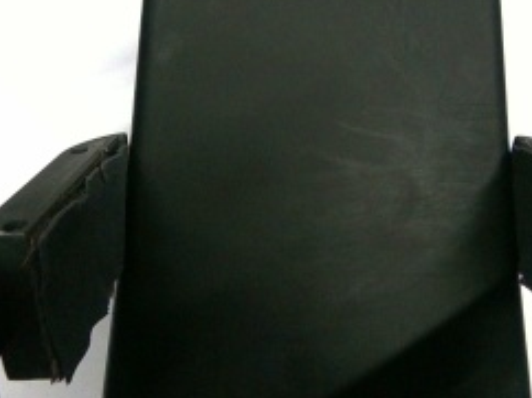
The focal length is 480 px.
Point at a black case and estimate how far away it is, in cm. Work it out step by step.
Position in the image: (319, 282)
Opposite edges: (133, 147), (506, 147)
Span in pixels = 506 − 133 = 373 px
True span ≈ 7.6 cm
Distance = focal length × true span ÷ span in pixels = 480 × 7.6 ÷ 373 = 9.8 cm
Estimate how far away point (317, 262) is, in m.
0.092
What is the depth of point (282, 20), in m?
0.103
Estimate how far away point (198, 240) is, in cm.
9.5
